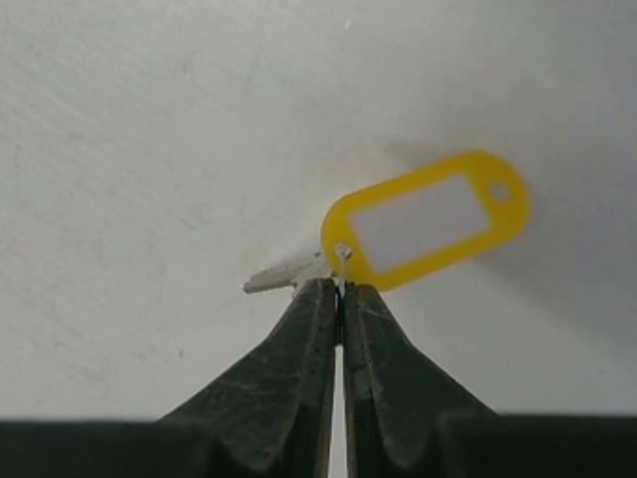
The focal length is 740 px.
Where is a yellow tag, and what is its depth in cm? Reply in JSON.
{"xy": [398, 231], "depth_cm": 16.6}
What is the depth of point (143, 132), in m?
0.180
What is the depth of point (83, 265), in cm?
20.4
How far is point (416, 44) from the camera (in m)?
0.158
